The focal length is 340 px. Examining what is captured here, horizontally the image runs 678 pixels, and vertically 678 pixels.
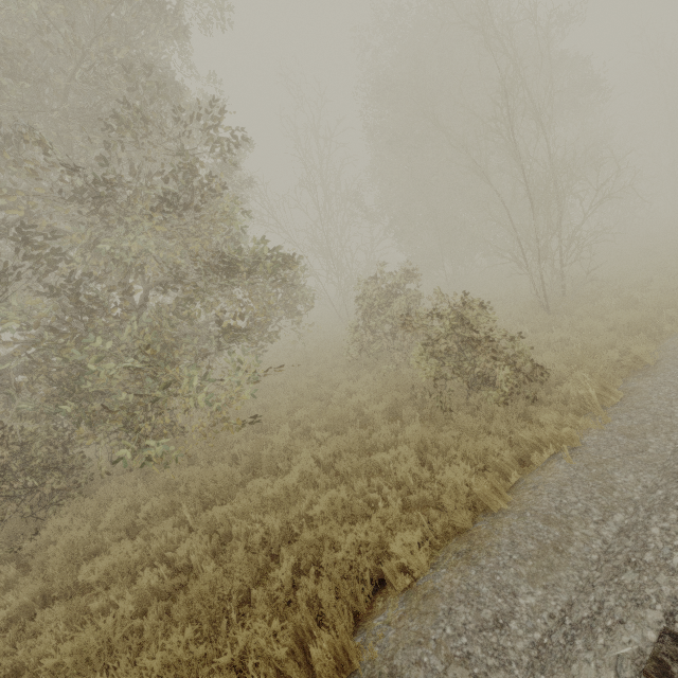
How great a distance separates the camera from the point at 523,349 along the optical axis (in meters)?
6.38

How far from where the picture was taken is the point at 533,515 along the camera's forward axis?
12.5 feet

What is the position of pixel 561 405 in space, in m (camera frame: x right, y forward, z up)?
(3.95, 6.00, -1.17)

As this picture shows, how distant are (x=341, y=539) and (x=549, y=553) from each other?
2278 millimetres

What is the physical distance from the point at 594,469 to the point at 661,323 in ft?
22.2

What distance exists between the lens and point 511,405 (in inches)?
266

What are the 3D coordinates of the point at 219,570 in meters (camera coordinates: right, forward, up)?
(-1.67, 4.75, -3.25)

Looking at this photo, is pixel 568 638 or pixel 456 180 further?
pixel 456 180

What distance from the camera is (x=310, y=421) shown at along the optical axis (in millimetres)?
8852

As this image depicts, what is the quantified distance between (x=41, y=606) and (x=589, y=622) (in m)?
7.26

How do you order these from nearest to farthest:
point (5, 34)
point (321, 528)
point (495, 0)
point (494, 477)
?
point (321, 528), point (494, 477), point (5, 34), point (495, 0)

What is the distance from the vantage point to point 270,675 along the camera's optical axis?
10.2ft

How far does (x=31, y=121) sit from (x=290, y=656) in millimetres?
11571

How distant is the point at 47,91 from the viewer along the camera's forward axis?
26.3 feet

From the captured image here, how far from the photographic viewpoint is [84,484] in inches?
335

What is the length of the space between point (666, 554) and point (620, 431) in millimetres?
2201

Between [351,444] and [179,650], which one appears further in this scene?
[351,444]

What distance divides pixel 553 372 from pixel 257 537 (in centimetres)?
700

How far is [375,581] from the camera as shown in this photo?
4.18 meters

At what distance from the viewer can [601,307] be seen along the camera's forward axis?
382 inches

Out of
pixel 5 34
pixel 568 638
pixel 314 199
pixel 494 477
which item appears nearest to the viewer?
pixel 568 638

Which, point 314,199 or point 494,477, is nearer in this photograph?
point 494,477
